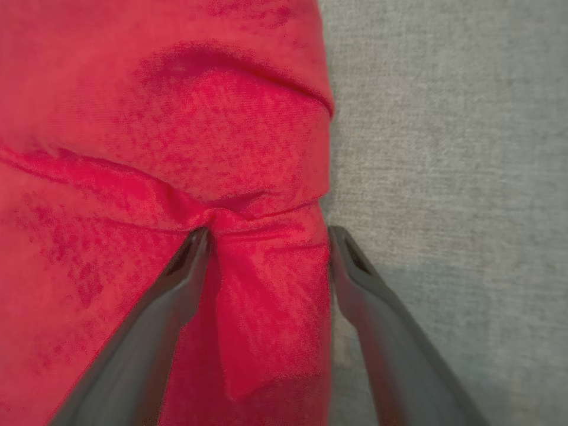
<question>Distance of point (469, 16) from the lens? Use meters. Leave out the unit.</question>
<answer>0.108</answer>
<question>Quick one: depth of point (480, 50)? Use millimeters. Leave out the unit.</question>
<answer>104</answer>
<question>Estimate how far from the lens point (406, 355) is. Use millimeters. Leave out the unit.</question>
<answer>64</answer>
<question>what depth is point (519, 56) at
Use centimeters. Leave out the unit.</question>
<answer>10.2</answer>
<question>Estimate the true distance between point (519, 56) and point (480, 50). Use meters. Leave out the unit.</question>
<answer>0.012</answer>
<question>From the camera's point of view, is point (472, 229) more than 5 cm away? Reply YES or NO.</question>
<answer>YES.</answer>
